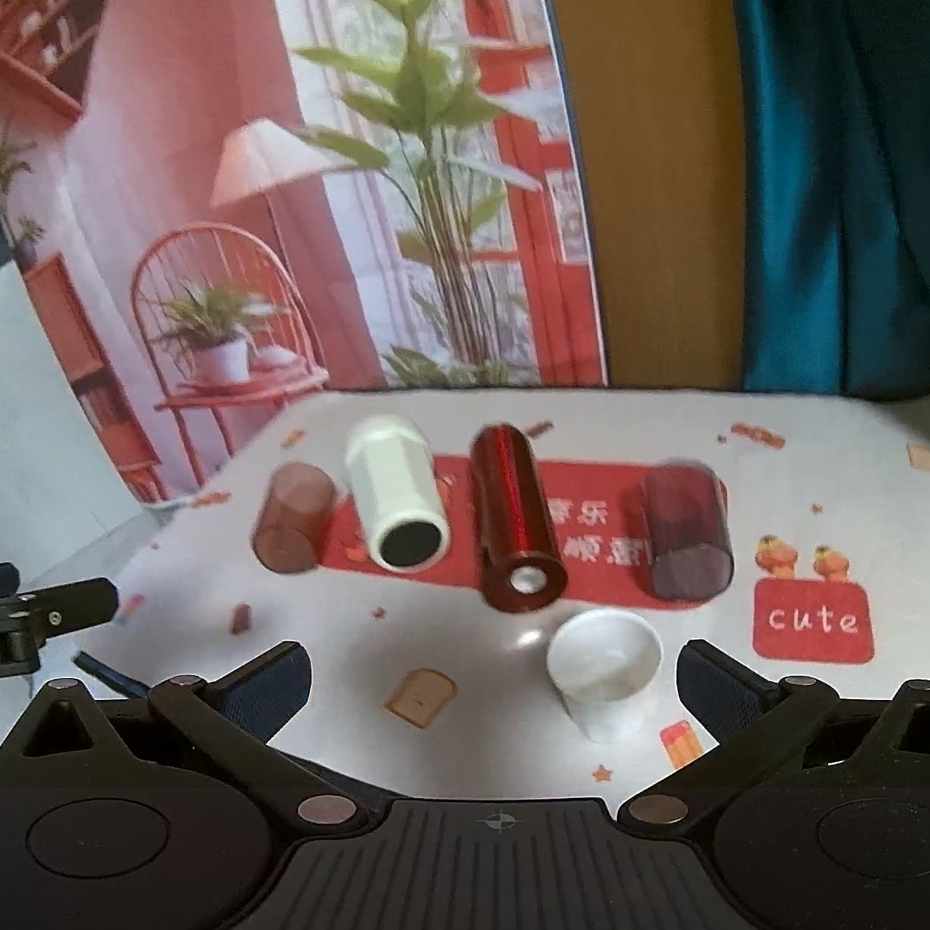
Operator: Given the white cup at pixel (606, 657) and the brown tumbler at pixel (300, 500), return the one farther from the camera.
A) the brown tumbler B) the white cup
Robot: A
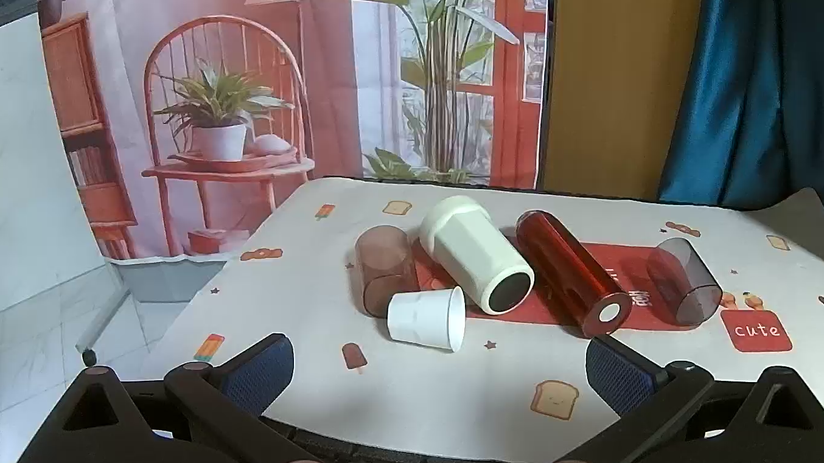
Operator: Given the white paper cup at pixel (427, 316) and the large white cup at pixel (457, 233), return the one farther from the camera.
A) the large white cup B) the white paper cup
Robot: A
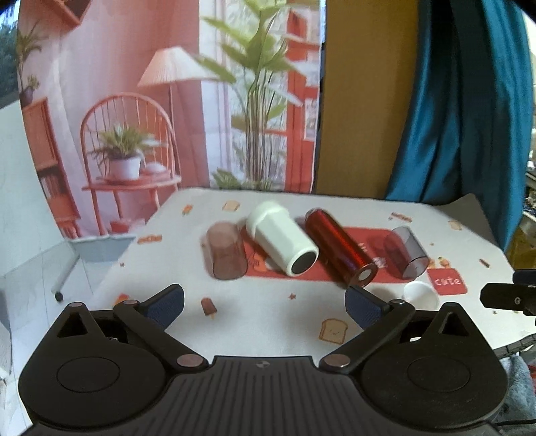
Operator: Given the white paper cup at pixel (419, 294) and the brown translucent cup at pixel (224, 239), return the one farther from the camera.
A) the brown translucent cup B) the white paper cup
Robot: A
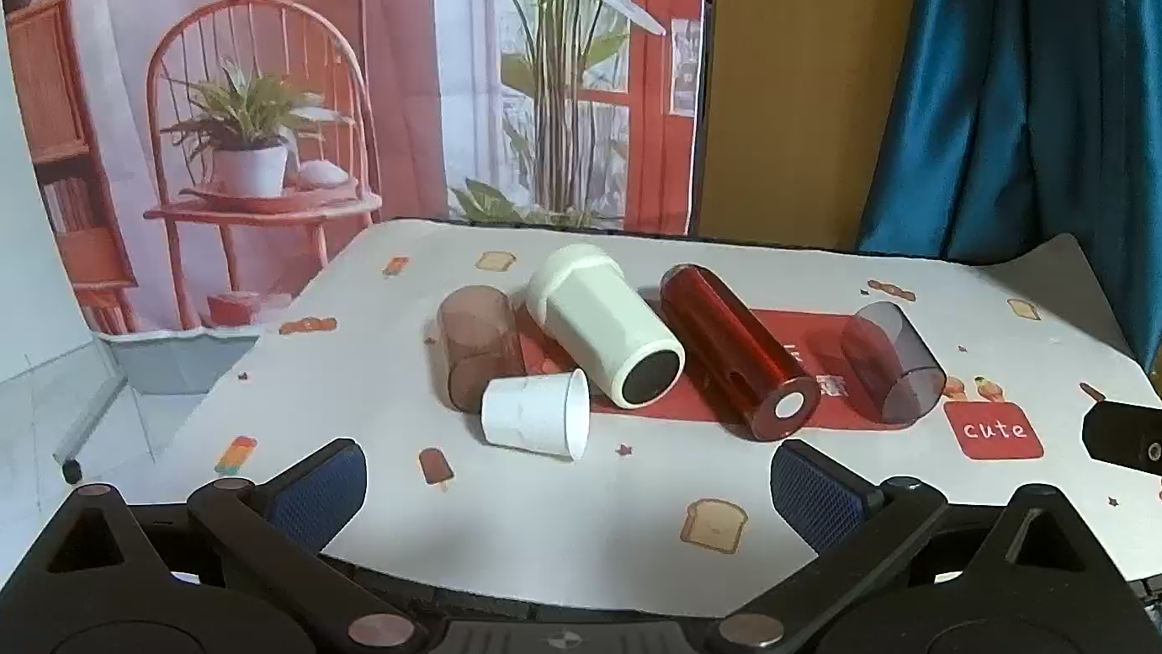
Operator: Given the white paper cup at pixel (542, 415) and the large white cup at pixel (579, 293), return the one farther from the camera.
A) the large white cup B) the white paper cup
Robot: A
